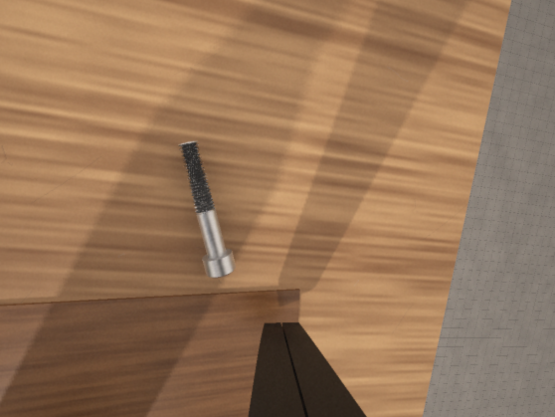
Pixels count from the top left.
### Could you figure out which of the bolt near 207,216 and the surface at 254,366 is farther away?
The surface at 254,366.

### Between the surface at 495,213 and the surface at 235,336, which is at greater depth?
The surface at 495,213.

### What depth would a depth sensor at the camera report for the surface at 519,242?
About 103.7 centimetres.

